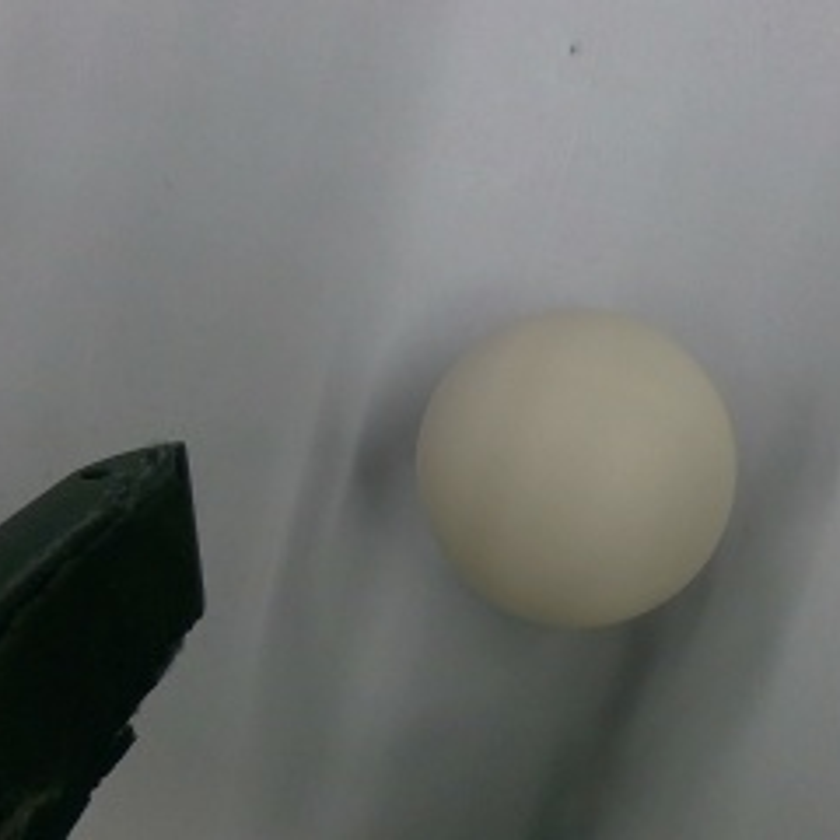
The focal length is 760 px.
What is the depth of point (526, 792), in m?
0.121
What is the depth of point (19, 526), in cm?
6.6
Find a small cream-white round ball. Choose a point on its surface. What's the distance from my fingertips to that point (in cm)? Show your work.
Where the fingertips would meet: at (569, 463), depth ≈ 11.2 cm
Small cream-white round ball: at (575, 470), depth ≈ 7.8 cm
Ahead = object depth - fingertip depth = 7.8 - 11.2 = -3.4 cm
Right of the fingertips ≈ -0.3 cm
Down from the fingertips ≈ -0.1 cm
Straight-line distance = sqrt(ahead^2 + right^2 + down^2) = sqrt((-3.4)^2 + (-0.3)^2 + (-0.1)^2) = 3.4 cm
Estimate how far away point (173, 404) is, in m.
0.117
